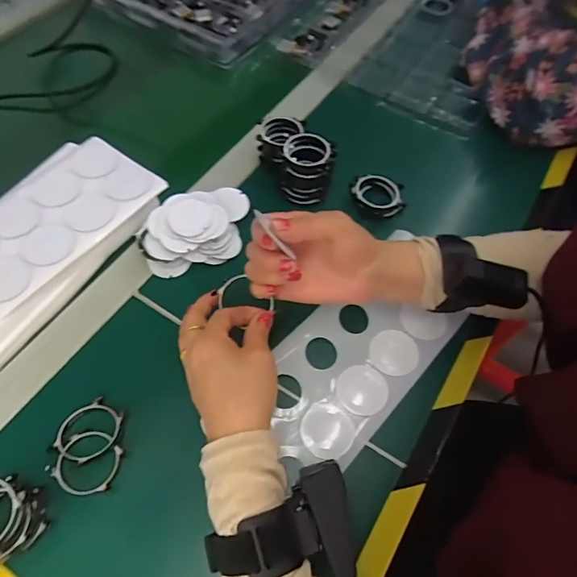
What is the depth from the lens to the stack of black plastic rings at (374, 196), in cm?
47.8
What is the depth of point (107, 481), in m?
0.338
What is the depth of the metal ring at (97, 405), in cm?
35.0
